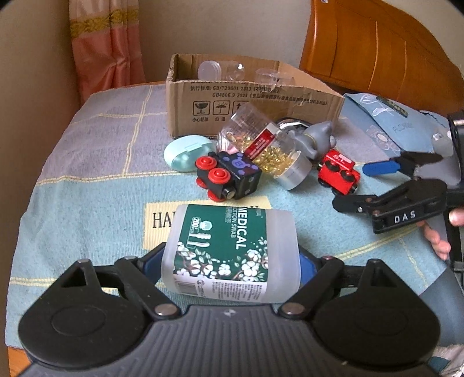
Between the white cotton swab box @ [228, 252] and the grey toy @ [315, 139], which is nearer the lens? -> The white cotton swab box.
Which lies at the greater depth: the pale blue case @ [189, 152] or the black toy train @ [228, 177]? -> The pale blue case.
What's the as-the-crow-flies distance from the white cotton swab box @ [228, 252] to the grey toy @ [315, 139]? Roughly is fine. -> 0.19m.
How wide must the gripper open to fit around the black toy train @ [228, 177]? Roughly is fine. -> 0.06m.
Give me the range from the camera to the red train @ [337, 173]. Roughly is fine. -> 0.22m.
